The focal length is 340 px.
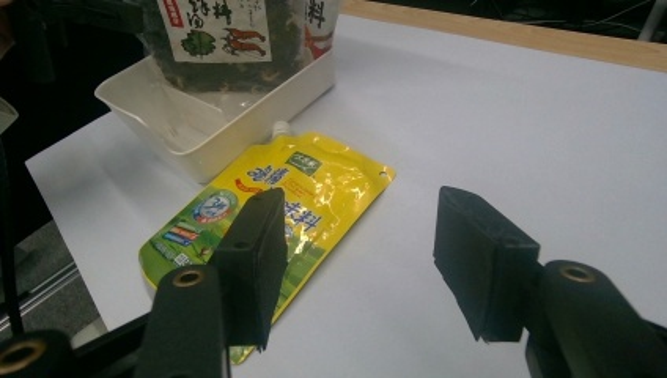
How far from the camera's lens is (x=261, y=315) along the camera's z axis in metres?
0.075

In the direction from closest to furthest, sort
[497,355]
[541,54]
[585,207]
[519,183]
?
1. [497,355]
2. [585,207]
3. [519,183]
4. [541,54]

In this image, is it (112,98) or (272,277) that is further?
(112,98)

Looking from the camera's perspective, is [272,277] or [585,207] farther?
[585,207]

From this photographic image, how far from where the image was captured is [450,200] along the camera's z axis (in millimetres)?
90

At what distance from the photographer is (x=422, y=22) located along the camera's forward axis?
1.738 ft

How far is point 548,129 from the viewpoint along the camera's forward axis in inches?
12.27

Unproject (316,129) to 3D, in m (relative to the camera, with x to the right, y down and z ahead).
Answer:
(-0.017, -0.065, 0.376)

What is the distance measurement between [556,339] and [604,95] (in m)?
0.370

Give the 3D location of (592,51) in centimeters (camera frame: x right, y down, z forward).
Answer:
(30.4, -16.2, 39.8)

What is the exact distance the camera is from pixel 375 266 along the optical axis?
253 millimetres

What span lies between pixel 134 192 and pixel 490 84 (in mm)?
404

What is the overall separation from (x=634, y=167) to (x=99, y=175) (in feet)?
1.740

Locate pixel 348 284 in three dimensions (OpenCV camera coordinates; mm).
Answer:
(11, 69, 249)

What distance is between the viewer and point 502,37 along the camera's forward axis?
17.84 inches

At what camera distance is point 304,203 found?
11.38 inches

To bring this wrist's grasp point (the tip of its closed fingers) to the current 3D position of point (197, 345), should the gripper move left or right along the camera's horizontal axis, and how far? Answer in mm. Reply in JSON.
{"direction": "left", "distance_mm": 29}

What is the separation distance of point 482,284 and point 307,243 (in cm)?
20.0

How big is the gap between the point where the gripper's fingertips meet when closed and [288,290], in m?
0.156

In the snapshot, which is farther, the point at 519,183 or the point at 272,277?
the point at 519,183

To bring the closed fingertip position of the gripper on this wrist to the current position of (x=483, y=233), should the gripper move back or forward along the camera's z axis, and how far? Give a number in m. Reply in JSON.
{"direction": "back", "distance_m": 0.039}

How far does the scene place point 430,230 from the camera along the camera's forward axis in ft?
0.871

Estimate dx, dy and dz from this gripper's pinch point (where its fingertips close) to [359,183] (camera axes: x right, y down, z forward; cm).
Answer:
(1.4, -1.1, 18.7)

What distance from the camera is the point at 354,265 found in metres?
0.258

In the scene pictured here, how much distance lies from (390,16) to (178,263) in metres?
0.511

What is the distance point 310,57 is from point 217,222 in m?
0.207

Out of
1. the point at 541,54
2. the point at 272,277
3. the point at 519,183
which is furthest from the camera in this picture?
the point at 541,54
